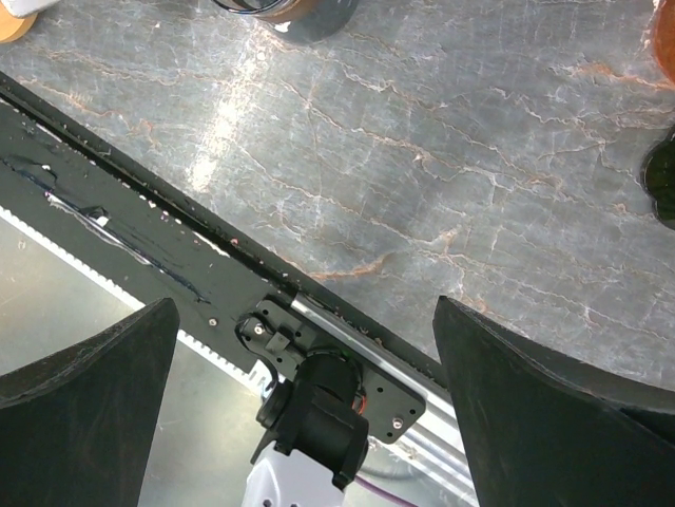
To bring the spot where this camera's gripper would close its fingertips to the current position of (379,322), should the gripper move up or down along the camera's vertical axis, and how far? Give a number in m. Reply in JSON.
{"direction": "down", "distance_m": 0.050}

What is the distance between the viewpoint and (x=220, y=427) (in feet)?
1.763

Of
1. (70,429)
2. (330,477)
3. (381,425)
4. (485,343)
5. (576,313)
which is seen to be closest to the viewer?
(70,429)

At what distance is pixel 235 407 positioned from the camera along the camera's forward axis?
0.521 meters

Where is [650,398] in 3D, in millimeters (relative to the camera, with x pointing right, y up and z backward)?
(46, -22, -70)

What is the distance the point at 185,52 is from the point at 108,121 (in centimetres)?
10.9

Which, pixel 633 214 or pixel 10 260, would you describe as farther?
pixel 10 260

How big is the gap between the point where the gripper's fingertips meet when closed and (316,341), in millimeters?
322

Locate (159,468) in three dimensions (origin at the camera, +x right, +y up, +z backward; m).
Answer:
(-0.236, -0.285, -0.585)

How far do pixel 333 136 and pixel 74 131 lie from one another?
271mm

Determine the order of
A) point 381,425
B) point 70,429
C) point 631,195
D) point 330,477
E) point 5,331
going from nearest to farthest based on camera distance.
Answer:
point 70,429
point 330,477
point 631,195
point 381,425
point 5,331

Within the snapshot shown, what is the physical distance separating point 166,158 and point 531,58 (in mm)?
327

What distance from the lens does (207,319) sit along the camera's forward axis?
0.483 meters

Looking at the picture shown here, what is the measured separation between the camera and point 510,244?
399mm

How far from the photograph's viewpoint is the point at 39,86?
1.412 feet

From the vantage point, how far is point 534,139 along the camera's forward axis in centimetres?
36.7

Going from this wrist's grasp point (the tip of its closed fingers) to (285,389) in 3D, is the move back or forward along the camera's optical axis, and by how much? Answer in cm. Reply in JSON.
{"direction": "forward", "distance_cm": 21.6}

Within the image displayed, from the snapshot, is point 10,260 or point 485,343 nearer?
point 485,343

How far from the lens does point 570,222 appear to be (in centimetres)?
38.3

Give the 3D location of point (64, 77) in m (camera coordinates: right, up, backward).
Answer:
(-0.264, 0.171, -0.422)

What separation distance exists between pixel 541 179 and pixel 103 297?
46.3 cm

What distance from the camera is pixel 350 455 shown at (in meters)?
0.333

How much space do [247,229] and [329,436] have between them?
207mm

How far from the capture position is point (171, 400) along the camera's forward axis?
537mm

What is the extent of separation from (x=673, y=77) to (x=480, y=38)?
0.136 m

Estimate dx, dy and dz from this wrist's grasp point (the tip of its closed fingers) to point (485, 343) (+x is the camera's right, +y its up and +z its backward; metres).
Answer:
(0.046, -0.003, 0.040)

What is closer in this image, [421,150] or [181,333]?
[421,150]
